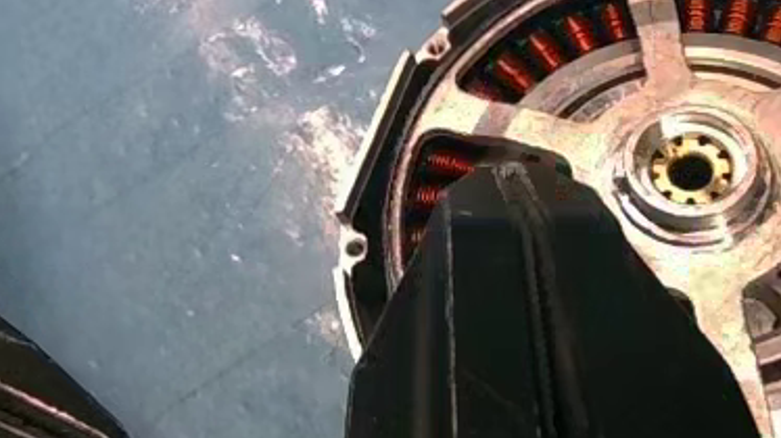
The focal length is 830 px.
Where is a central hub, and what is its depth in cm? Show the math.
Location: (694, 174)
Opposite edges: (617, 177), (767, 177)
Size in the image = 767 - 617 = 150 px
True size ≈ 1.9 cm
Distance = focal length · true size / size in the image = 830 · 1.9 / 150 = 10.5 cm
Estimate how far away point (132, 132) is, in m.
0.179
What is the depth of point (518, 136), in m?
0.122
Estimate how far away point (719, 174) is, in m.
0.111
